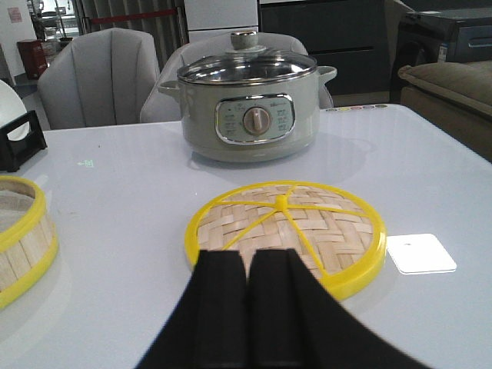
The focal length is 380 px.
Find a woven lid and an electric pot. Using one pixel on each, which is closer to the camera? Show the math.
Woven lid: pixel (335, 231), depth ~ 39.2 cm
Electric pot: pixel (248, 100), depth ~ 55.6 cm
Compare the depths: 39.2 < 55.6
Closer: woven lid
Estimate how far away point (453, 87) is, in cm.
137.7
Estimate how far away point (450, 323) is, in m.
0.318
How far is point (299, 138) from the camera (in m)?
0.608
